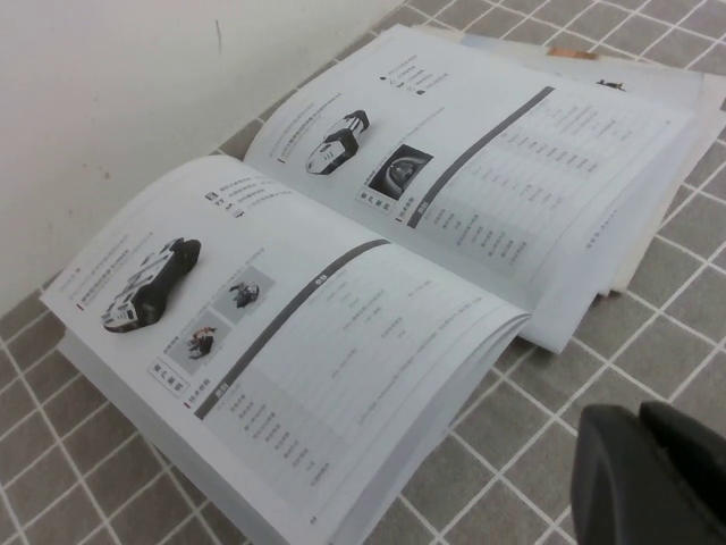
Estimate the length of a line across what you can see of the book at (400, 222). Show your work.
Actual size ≈ 42.8 cm
Opposite edges: (163, 450), (554, 75)
Apparent size = √((554 - 163)² + (450 - 75)²) = 542 px
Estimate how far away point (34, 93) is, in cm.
52.6
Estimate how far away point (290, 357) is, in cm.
42.4
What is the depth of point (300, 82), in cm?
67.7
